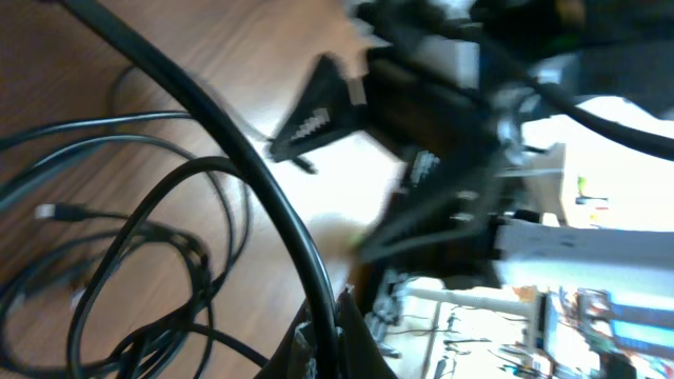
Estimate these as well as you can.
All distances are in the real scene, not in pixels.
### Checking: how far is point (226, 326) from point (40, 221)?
16.7 centimeters

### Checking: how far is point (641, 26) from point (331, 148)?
30.3 centimeters

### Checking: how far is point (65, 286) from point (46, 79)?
13.6 centimeters

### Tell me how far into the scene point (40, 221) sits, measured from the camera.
21.5 centimeters

